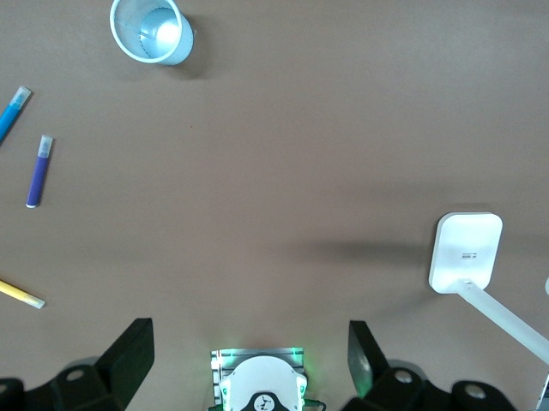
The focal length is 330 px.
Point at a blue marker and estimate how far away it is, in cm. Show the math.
Pixel: (40, 167)
Edge pixels: (31, 207), (48, 136)
Size in the image = sqrt((48 - 31)**2 + (207 - 136)**2) = 73 px
Actual size ~ 13.0 cm
Distance = focal length * actual size / size in the image = 330 * 13.0 / 73 = 58.8 cm
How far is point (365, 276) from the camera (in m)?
0.66
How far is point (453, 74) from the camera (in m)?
0.55
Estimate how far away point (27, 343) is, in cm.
67.4
